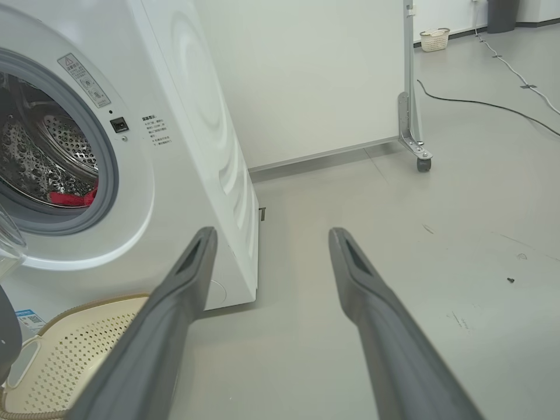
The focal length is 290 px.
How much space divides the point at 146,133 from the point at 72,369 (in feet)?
1.723

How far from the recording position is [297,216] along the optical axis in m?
0.896

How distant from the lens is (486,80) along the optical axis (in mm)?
1488

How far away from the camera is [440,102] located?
1388mm

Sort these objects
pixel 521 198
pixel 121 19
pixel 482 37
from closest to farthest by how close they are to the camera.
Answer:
pixel 121 19 → pixel 521 198 → pixel 482 37

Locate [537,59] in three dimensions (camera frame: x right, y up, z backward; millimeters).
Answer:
(1397, 818, -1572)

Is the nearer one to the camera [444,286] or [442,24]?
[444,286]

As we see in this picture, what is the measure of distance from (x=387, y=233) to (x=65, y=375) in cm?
78.7

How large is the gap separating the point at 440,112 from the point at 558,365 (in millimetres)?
1124

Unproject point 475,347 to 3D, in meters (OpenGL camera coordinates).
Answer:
(0.323, -0.228, -0.488)

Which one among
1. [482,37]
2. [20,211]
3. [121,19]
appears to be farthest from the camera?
[482,37]

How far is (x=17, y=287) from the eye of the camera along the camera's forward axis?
553mm

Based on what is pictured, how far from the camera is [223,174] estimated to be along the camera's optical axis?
0.577m

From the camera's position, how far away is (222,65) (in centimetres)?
86.0

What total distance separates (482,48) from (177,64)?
7.596 ft

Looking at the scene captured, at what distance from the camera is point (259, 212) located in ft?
3.149

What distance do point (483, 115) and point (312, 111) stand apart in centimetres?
73.9

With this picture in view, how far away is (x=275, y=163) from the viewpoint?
3.529ft

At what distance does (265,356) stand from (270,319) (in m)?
0.081

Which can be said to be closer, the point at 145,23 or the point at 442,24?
the point at 145,23

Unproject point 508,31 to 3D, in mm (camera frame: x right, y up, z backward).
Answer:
(1719, 1342, -2177)

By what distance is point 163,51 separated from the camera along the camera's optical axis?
392mm
